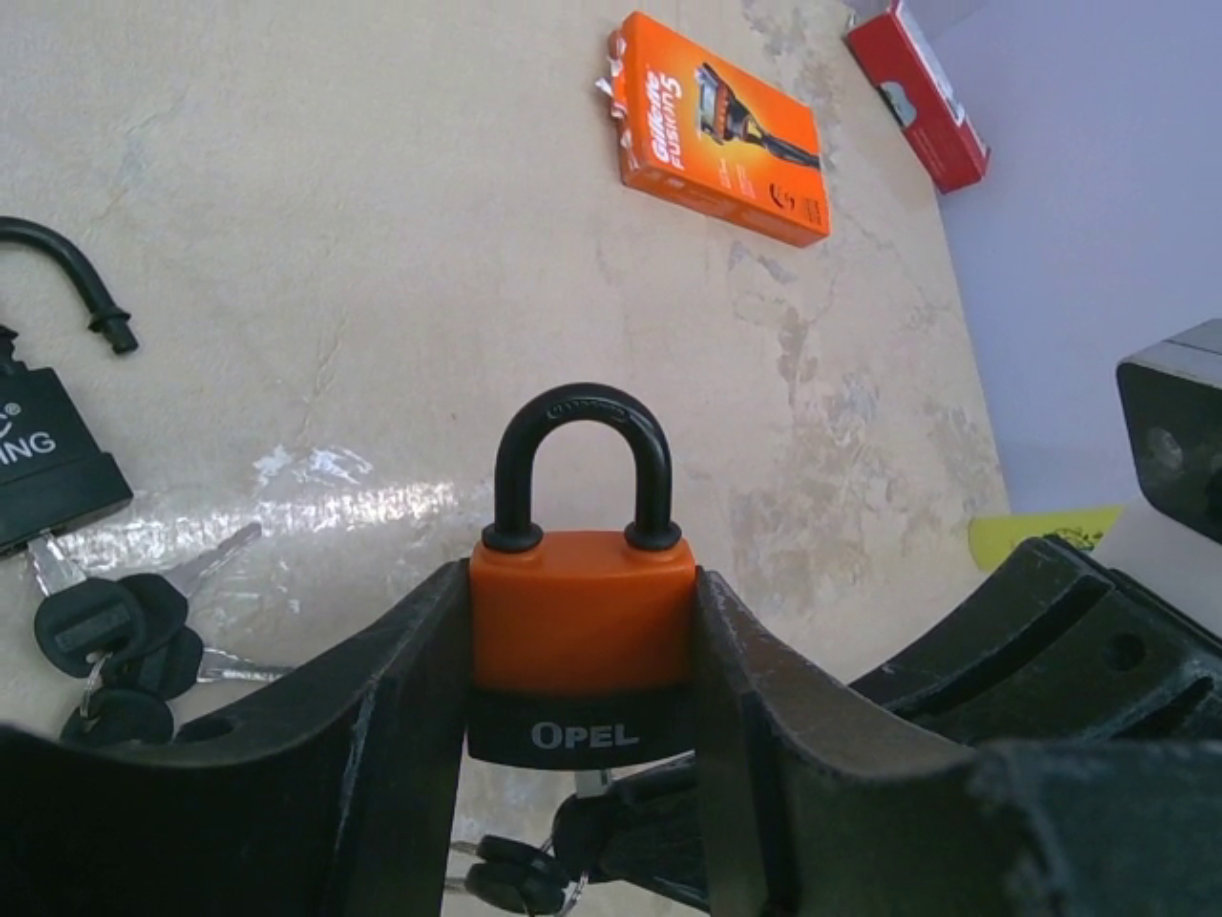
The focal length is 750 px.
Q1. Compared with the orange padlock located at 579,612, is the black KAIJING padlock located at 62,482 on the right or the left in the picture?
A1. left

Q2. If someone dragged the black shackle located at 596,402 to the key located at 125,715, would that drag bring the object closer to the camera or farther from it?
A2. farther

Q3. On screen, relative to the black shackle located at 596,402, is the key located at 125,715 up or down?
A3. down

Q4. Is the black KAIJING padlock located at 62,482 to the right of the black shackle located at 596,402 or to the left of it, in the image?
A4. left

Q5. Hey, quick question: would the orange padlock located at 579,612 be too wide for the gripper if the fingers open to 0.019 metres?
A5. yep

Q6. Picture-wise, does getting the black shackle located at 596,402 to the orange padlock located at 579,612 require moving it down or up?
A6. down

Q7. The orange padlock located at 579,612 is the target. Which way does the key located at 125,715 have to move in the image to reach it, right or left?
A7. right

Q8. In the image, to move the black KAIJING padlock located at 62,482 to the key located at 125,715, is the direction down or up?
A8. down

